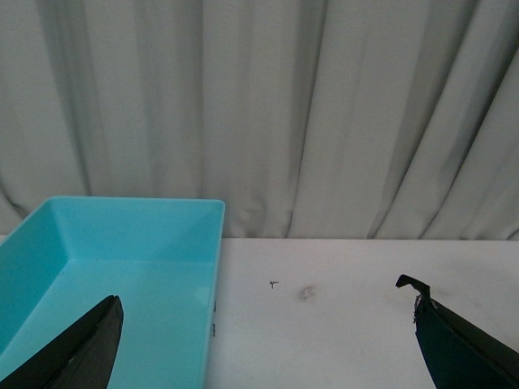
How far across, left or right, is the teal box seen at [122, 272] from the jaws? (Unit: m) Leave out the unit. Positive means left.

0.159

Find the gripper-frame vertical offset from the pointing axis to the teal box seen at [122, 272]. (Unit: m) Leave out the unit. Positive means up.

-0.247

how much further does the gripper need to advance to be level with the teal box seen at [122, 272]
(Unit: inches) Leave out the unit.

12.9

